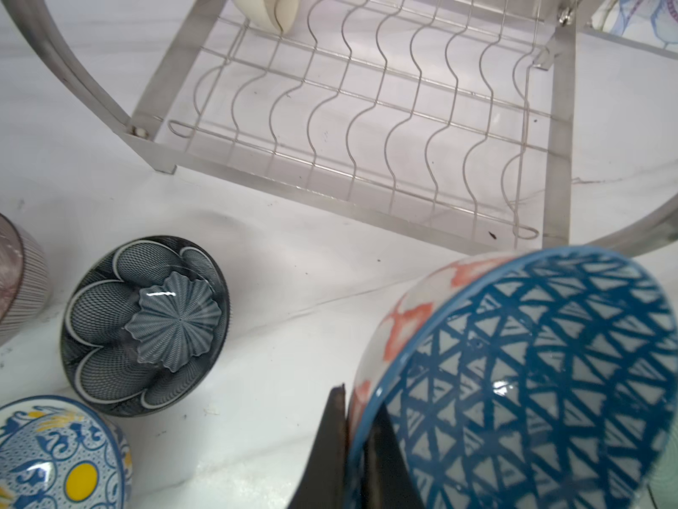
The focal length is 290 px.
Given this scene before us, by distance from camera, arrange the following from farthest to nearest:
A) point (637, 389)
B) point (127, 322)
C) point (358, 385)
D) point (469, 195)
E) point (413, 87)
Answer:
point (413, 87) → point (469, 195) → point (127, 322) → point (637, 389) → point (358, 385)

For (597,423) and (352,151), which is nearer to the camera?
(597,423)

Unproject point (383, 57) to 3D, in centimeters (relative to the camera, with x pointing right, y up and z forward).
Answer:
(5.3, 21.9, 32.4)

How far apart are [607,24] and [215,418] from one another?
667mm

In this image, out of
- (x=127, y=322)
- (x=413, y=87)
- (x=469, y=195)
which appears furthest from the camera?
(x=413, y=87)

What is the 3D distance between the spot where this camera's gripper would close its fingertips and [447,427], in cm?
5.8

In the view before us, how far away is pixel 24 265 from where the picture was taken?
21.7cm

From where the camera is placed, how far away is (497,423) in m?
0.13

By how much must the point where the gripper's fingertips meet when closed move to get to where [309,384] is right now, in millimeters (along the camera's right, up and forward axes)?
(-29, -59, 157)

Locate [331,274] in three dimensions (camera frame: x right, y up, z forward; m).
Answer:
(-0.007, -0.017, 0.276)

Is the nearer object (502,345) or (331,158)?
(502,345)

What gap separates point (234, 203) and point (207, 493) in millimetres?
231

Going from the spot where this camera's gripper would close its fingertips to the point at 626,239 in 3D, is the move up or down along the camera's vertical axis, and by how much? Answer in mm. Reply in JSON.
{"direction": "up", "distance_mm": 55}

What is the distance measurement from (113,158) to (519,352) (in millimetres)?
385

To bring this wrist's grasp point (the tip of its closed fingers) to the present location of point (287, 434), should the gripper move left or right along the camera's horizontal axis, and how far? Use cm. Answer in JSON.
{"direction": "left", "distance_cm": 4.5}

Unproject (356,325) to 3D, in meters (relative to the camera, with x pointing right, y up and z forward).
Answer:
(0.017, -0.061, 0.266)

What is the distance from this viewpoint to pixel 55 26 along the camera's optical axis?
169 mm

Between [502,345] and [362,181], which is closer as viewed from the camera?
[502,345]

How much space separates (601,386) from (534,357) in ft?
0.08

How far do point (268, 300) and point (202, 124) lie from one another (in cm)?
19.6

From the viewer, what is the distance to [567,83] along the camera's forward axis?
0.834 ft

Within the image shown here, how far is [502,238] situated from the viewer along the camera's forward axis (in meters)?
0.28

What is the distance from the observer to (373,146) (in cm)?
30.3

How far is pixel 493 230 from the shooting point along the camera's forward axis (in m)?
0.28

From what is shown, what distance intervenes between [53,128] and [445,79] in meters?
0.43

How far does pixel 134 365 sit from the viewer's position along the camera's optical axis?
23.3 centimetres

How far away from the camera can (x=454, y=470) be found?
0.12 meters
